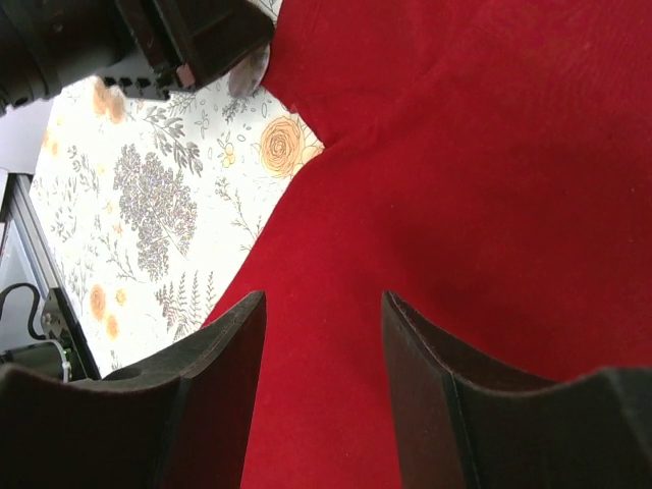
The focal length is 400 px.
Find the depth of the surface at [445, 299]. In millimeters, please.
about 189 mm
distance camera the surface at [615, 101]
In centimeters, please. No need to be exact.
about 15 cm
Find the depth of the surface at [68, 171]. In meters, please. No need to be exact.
about 0.48 m
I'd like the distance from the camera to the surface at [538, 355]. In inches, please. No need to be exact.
about 6 in
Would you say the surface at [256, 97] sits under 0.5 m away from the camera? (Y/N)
Y
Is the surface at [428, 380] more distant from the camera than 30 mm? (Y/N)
Y
